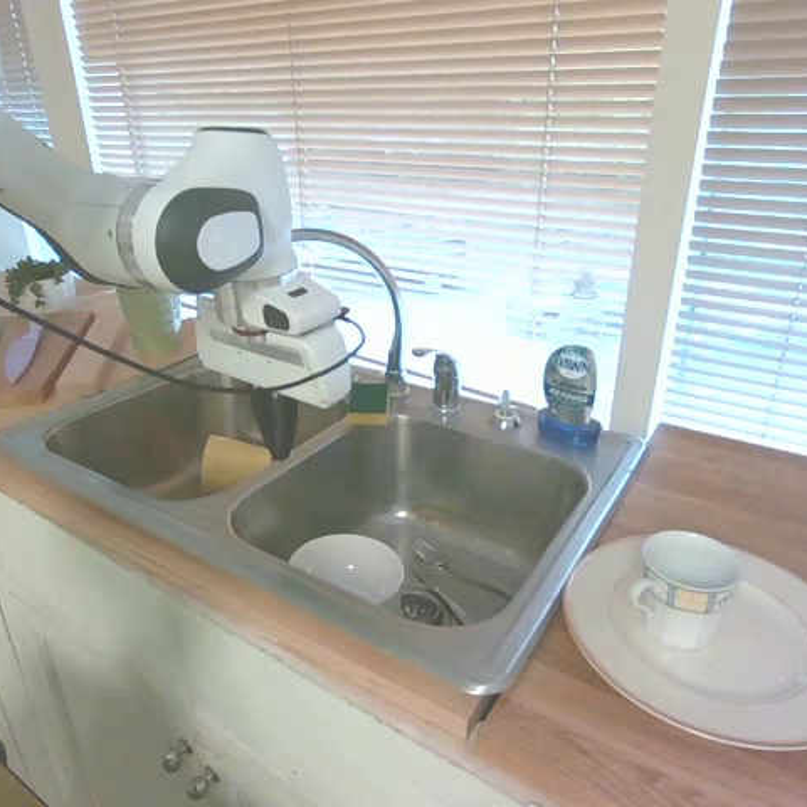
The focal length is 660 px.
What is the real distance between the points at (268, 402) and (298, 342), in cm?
13.2
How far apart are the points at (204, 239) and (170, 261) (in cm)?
3.1
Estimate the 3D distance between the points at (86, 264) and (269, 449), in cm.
27.7
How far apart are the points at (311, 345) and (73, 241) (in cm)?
22.2
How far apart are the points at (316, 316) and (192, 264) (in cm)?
13.1
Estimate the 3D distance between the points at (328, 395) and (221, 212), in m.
0.197
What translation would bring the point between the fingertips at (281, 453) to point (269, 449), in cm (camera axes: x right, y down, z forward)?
-1.2, -0.4, -0.7
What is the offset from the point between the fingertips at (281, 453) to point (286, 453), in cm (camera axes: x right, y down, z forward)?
0.8, -0.1, -1.7
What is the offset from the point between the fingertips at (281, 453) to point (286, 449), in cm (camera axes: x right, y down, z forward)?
0.8, -0.5, -1.9
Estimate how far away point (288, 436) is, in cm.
72.8
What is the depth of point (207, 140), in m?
0.562
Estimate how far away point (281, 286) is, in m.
0.629
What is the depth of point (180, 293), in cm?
54.8
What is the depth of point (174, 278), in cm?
52.8
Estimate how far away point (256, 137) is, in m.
0.572
